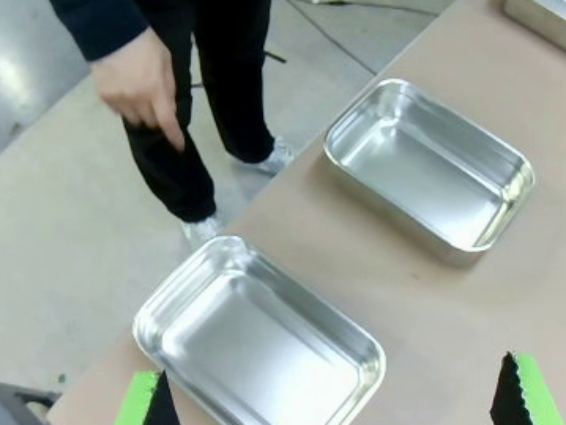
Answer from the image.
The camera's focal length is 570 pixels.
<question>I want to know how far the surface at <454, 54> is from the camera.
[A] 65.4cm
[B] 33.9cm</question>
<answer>A</answer>
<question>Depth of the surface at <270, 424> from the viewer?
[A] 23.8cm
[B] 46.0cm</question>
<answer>B</answer>
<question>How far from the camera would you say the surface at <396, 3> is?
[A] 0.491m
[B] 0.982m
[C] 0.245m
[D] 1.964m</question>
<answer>D</answer>
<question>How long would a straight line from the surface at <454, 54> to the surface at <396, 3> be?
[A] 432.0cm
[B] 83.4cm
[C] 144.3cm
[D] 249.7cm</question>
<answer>C</answer>
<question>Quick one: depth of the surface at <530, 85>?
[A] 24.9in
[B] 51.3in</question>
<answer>A</answer>
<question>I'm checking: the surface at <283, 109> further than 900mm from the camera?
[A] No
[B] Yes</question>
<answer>B</answer>
